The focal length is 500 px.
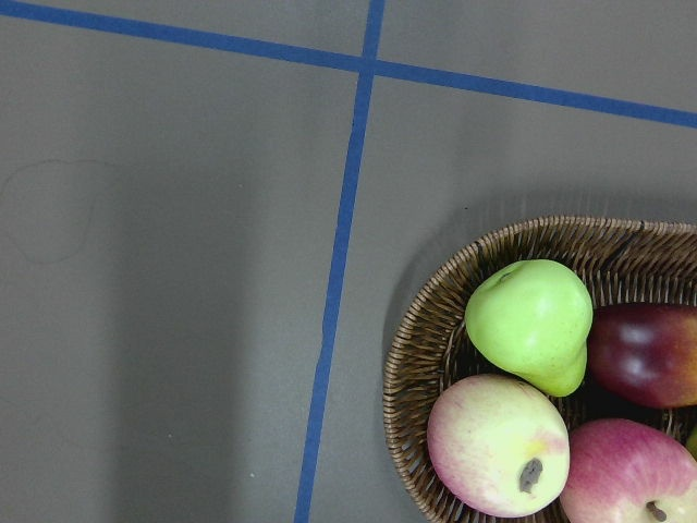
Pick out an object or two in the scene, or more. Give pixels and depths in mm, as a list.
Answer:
- green pear [532,321]: 279 mm
- basket [413,359]: 322 mm

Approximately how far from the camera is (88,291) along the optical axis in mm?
336

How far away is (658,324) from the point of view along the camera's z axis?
300mm

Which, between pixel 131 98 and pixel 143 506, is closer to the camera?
pixel 131 98

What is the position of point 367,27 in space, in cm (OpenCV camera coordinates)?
(1.2, -15.2, 32.9)

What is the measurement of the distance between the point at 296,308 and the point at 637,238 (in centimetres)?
22.3

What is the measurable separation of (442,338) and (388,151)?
0.426 feet

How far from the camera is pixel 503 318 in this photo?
286 millimetres

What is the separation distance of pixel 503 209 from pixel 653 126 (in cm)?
11.9

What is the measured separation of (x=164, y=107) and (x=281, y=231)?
0.110 meters

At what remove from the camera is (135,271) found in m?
0.336

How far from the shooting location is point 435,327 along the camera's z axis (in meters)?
0.329

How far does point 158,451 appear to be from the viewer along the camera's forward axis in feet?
1.139

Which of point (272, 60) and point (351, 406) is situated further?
point (351, 406)

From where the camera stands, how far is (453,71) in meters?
0.334

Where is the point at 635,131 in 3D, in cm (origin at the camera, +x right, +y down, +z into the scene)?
(19.7, -8.8, 34.5)

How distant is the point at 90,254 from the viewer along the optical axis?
33.4cm
